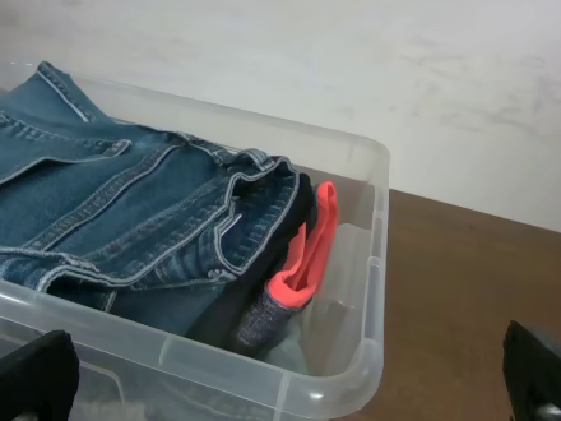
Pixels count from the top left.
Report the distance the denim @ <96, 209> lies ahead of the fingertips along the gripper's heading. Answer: 15.6 cm
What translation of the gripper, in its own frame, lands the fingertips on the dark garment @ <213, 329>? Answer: 3.3 cm to the left; 8.4 cm down; 10.2 cm forward
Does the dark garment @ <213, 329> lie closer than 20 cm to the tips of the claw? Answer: yes
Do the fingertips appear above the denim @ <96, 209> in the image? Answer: no
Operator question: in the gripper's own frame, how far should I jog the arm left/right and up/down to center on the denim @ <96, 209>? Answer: 11.0 cm to the left; 3.9 cm down
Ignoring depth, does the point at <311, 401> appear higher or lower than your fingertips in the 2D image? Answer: lower
